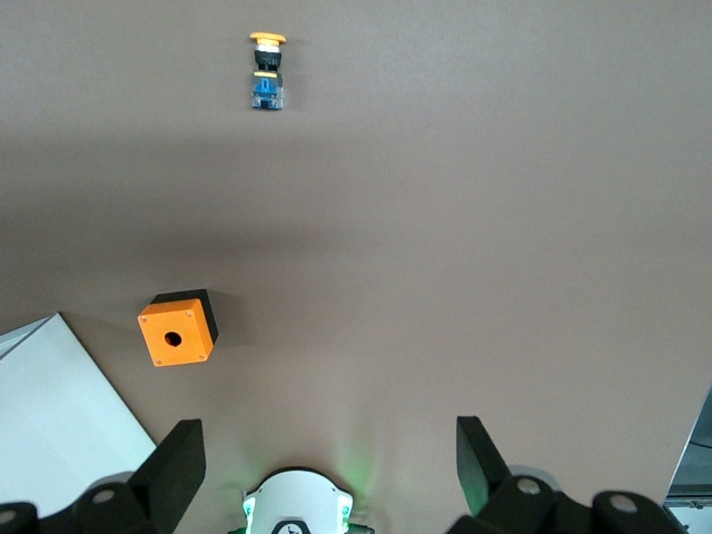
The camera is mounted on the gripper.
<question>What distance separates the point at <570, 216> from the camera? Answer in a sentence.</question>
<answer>The point at <570, 216> sits about 58.0 cm away.</answer>
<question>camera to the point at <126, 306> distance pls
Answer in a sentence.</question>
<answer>Its depth is about 60.7 cm.</answer>
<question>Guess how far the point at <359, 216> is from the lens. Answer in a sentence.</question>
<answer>It's about 56.9 cm away.</answer>
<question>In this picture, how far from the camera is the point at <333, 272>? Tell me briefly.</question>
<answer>About 59.8 cm.</answer>
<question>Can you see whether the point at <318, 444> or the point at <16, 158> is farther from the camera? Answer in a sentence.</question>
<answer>The point at <318, 444> is the farther one.</answer>
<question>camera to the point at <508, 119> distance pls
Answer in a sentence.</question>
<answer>Its depth is about 52.9 cm.</answer>
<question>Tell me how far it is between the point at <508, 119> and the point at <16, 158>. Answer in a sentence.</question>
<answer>They're about 60.9 cm apart.</answer>
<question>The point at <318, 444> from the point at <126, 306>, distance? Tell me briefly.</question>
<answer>37.2 cm or so.</answer>
